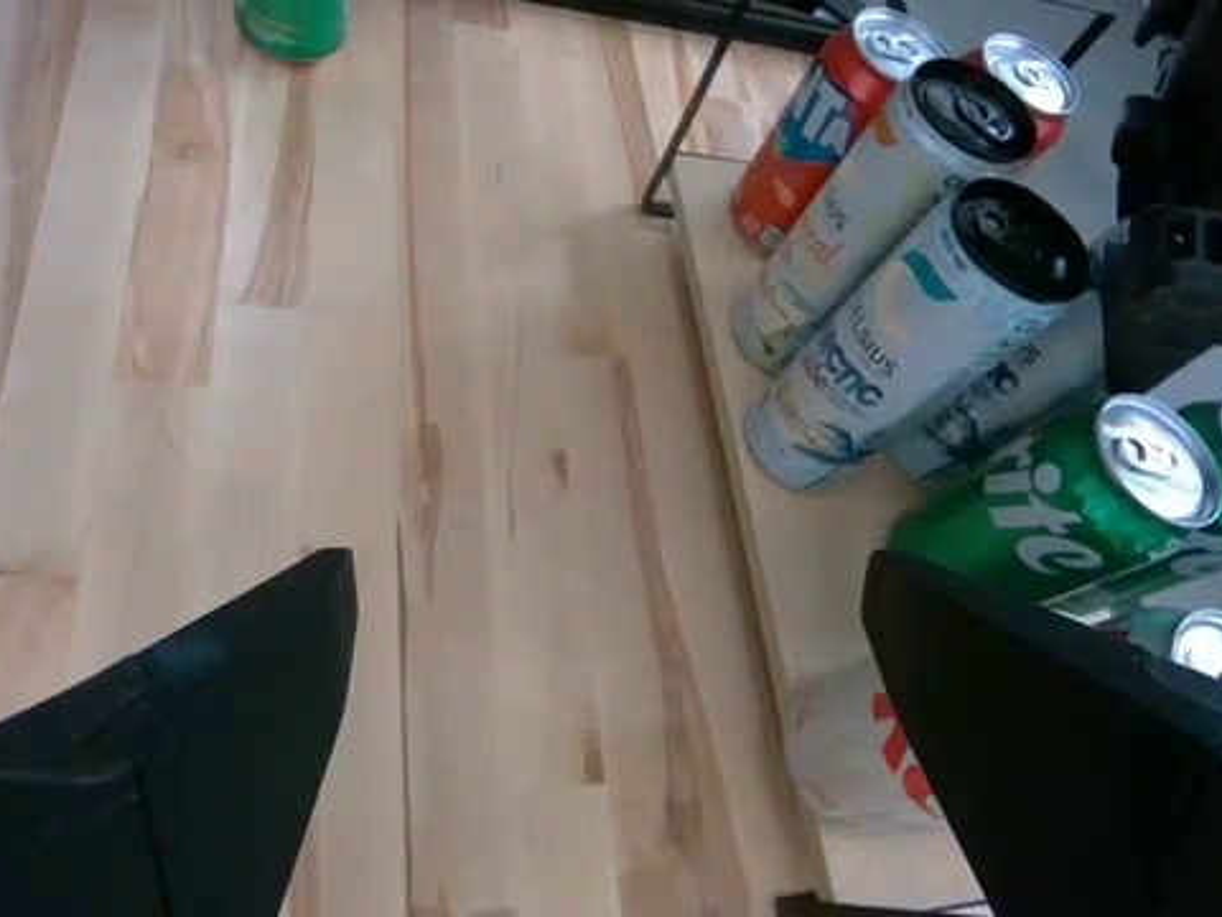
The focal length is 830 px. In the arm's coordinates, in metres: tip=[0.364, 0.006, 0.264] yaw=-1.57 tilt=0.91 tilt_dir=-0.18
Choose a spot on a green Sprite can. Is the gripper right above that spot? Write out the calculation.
Green Sprite can: at (1088, 497)
Where the gripper would land: (435, 823)
Offset right in the image ~ 0.212 m
Offset up in the image ~ 0.095 m
Image right, in the arm's axes = (cos(yaw), sin(yaw)) = (cos(-1.57), sin(-1.57)) = (0.001, -1.000)
Image up, in the arm's axes = (-sin(yaw), cos(yaw)) = (1.000, 0.001)
Move = offset right * image right + offset up * image up = 0.212 * (0.001, -1.000) + 0.095 * (1.000, 0.001) = (0.095, -0.212) m
New position = tip + move = (0.364, 0.006) + (0.095, -0.212) = (0.459, -0.206) m
Distance to move = sqrt(0.095**2 + (-0.212)**2) = 0.232 m
Lined up (within 0.02 m)? 0.232 >= 0.02, so no
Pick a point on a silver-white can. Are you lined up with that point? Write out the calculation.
Silver-white can: at (948, 136)
Where the gripper would land: (435, 823)
Offset right in the image ~ 0.155 m
Offset up in the image ~ 0.216 m
Image right, in the arm's axes = (cos(yaw), sin(yaw)) = (cos(-1.57), sin(-1.57)) = (0.001, -1.000)
Image up, in the arm's axes = (-sin(yaw), cos(yaw)) = (1.000, 0.001)
Move = offset right * image right + offset up * image up = 0.155 * (0.001, -1.000) + 0.216 * (1.000, 0.001) = (0.216, -0.155) m
New position = tip + move = (0.364, 0.006) + (0.216, -0.155) = (0.580, -0.149) m
Distance to move = sqrt(0.216**2 + (-0.155)**2) = 0.266 m
Lined up (within 0.02 m)? 0.266 >= 0.02, so no
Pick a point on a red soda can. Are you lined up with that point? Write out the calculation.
Red soda can: at (884, 42)
Where the gripper would land: (435, 823)
Offset right in the image ~ 0.166 m
Offset up in the image ~ 0.313 m
Image right, in the arm's axes = (cos(yaw), sin(yaw)) = (cos(-1.57), sin(-1.57)) = (0.001, -1.000)
Image up, in the arm's axes = (-sin(yaw), cos(yaw)) = (1.000, 0.001)
Move = offset right * image right + offset up * image up = 0.166 * (0.001, -1.000) + 0.313 * (1.000, 0.001) = (0.313, -0.166) m
New position = tip + move = (0.364, 0.006) + (0.313, -0.166) = (0.677, -0.160) m
Distance to move = sqrt(0.313**2 + (-0.166)**2) = 0.354 m
Lined up (within 0.02 m)? 0.354 >= 0.02, so no
